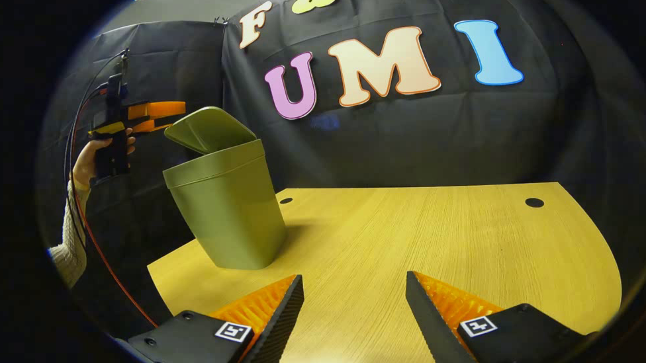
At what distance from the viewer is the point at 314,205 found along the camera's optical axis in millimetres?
677

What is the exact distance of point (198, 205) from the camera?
37.6cm

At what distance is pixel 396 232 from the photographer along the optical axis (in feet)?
1.355

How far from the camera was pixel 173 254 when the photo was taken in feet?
1.882

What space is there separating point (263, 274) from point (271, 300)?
329 mm

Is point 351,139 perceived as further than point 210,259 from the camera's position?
Yes

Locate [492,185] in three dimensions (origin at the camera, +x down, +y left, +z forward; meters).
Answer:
(0.001, -0.477, 0.483)

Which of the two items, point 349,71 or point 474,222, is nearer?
point 474,222

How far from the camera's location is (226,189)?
359mm

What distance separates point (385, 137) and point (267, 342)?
0.645 m

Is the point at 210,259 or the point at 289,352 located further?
the point at 210,259

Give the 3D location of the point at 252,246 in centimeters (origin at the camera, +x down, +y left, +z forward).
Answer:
(14.4, 14.4, 40.2)

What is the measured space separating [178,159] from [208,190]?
2.382ft

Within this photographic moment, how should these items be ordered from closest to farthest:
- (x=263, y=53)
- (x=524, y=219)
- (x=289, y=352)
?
(x=289, y=352) → (x=524, y=219) → (x=263, y=53)

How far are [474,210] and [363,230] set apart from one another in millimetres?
259

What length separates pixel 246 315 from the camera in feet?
0.289

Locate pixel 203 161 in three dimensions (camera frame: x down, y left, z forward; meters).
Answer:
(-0.044, 0.208, 0.338)

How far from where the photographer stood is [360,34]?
56.0cm

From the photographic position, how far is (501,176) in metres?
0.466

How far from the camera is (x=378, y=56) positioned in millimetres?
552

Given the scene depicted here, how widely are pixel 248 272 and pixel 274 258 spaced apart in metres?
0.070

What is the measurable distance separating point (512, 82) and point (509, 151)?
23.1 cm

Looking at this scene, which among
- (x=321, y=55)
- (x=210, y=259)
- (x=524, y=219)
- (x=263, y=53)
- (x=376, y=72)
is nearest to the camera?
(x=524, y=219)
